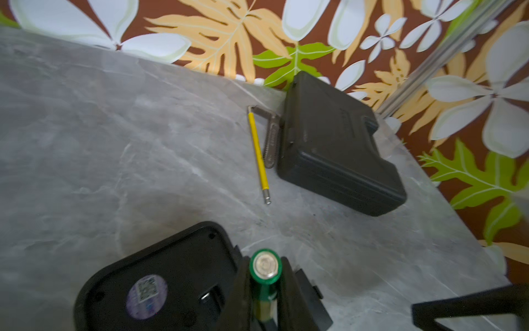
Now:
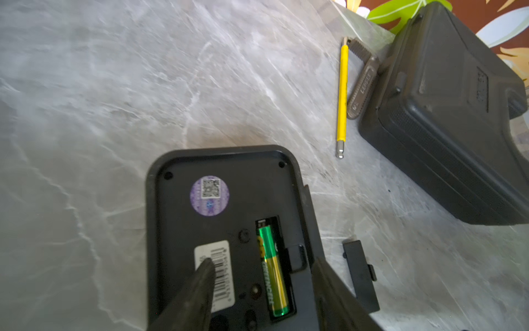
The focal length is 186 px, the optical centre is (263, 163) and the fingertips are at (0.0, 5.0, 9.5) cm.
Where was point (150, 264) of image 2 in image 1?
out of view
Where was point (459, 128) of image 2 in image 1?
[338, 156]
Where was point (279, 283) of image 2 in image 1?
out of view
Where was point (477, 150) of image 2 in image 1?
[353, 168]
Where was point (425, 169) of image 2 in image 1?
[331, 189]
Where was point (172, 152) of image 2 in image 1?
[100, 271]
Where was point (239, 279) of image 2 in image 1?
out of view
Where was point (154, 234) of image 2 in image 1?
out of view
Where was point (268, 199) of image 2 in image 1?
[206, 273]
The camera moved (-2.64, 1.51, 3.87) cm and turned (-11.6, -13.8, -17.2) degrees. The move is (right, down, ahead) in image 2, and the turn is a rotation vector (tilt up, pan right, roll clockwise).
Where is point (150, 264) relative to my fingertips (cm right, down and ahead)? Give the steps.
Same point in image 1: out of view, so can't triangulate
Depth by eye ≈ 9.4 cm
Right of the camera ≈ -5.7 cm
Down from the camera ≈ 4.8 cm
Offset = (right, down, depth) - fingertips = (-5.7, 4.8, 9.4) - (0.0, 5.0, 9.5) = (-5.7, -0.2, -0.1) cm
Is that point where the fingertips would close? no
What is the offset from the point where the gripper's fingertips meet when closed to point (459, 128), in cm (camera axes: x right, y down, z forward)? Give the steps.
Same point in image 1: (338, 156)
Lens distortion: small
Corrected for the turn = (338, 156) rotated by (11.6, 13.8, 17.2) degrees = (403, 148)
Parallax in x = 403 - 459 = -56 px
Pixels from centre = 403 - 263 = 140 px
Depth = (focal length × move right - pixels from centre × move ahead) / parallax = (186 × (-2.64) - 140 × 3.87) / (-56) = (-491.04 - 541.8) / (-56) = -1032.84 / (-56) = 18.4 cm
Right of the camera ≈ 19.6 cm
Down from the camera ≈ -3.3 cm
Offset = (right, down, depth) - fingertips = (19.6, -3.3, 18.4) - (0.0, 5.0, 9.5) = (19.6, -8.3, 8.9) cm
Is that point where the fingertips would close? no
